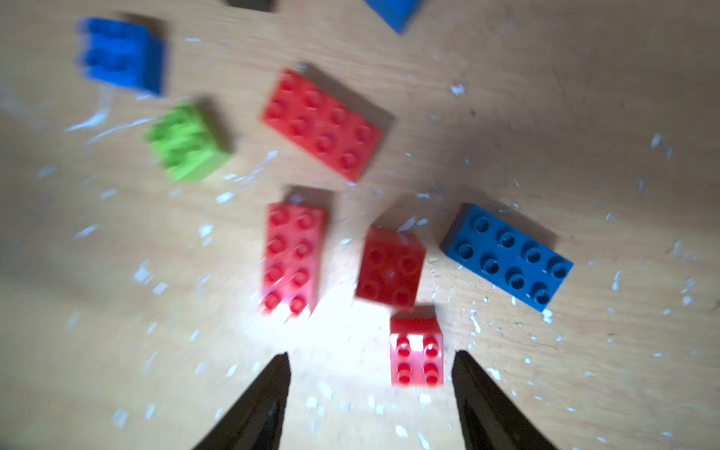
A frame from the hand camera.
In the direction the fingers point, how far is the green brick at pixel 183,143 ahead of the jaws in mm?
Roughly 87 millimetres.
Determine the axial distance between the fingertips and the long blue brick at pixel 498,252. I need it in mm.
57 millimetres or so.
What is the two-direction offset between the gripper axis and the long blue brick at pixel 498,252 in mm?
74 millimetres right and 12 millimetres up to line up with the long blue brick at pixel 498,252.
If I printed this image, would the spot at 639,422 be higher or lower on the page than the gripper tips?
The spot at 639,422 is lower in the image.
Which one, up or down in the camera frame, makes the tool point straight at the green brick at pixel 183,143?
I'd say up.
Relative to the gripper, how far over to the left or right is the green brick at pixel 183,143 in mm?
About 107 millimetres left, I think.
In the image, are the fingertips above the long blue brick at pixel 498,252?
No.
